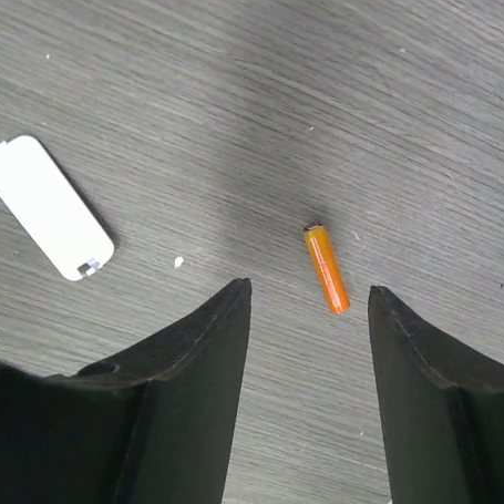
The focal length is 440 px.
I want to know the distance between the gripper fingertips and the orange battery. Report lengths in inches.
Answer:
2in
